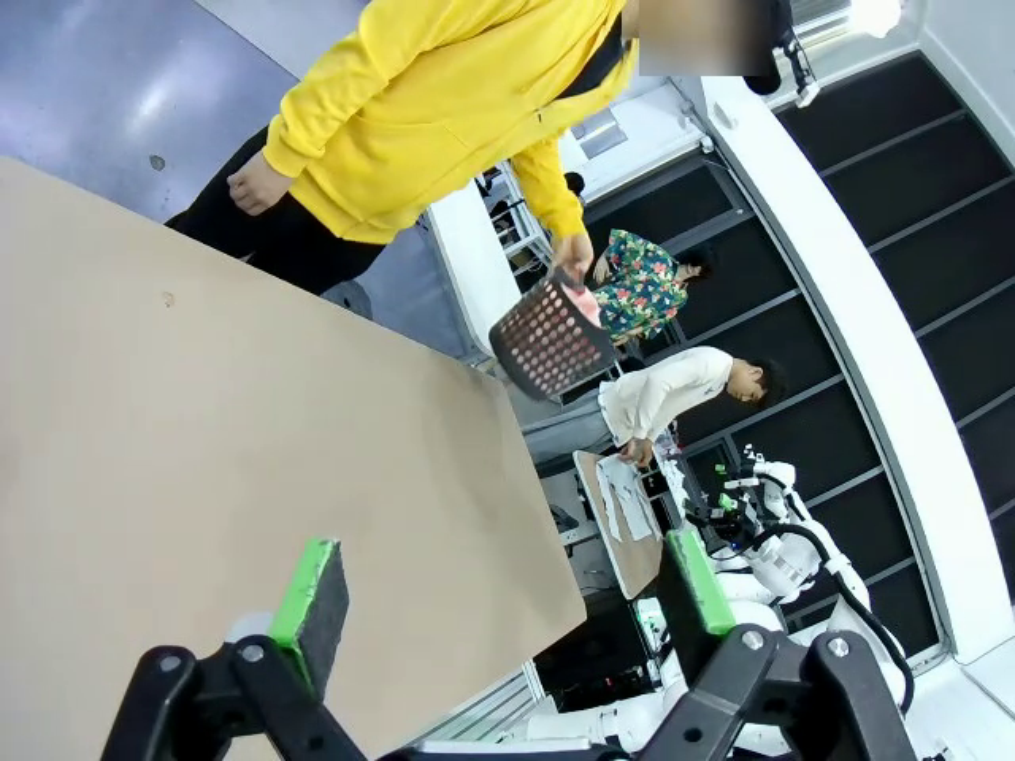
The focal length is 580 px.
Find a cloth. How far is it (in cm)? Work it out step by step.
Position in the image: (643, 297)
Opposite edges: (608, 282), (685, 302)
Apparent size = √((685 − 608)² + (302 − 282)²) = 80 px
Physical size ≈ 47.3 cm
Distance from the camera = focal length × physical size / apparent size = 580 × 47.3 / 80 = 342.9 cm
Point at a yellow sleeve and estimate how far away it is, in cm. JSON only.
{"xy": [397, 30], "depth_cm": 65.1}
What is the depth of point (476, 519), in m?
0.947
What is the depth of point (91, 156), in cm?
143.3
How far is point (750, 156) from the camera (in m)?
4.673
